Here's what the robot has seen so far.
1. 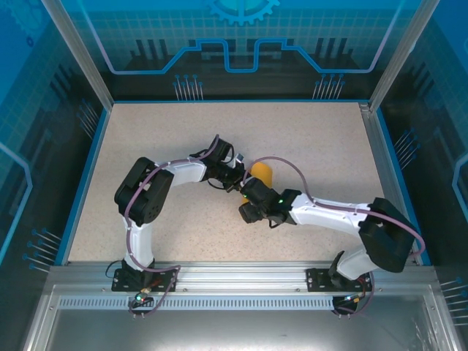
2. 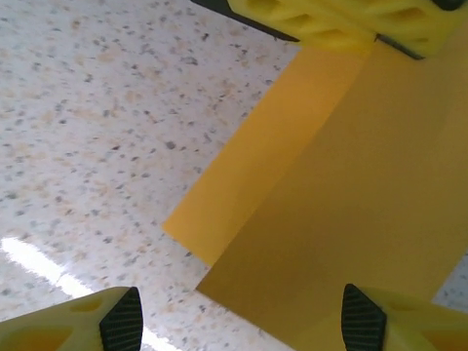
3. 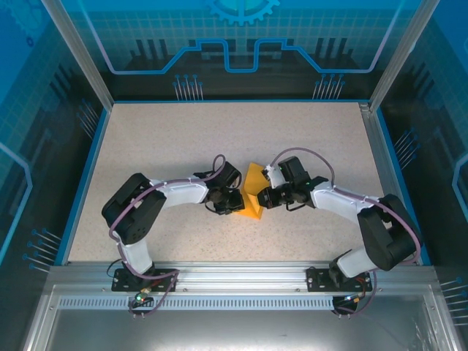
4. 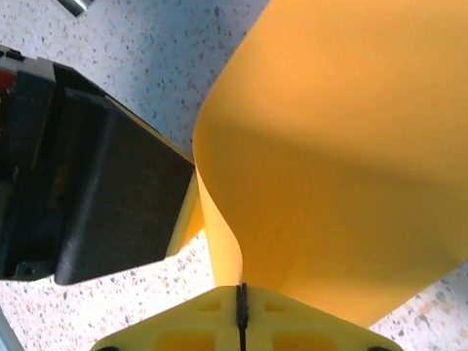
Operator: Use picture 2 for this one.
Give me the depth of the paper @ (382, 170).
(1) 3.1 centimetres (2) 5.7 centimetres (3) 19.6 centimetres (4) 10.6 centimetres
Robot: 4
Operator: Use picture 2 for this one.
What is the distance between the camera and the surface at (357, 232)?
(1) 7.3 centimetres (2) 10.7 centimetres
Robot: 2
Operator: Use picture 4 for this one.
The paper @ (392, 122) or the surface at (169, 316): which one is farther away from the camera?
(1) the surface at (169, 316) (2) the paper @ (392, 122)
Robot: 2
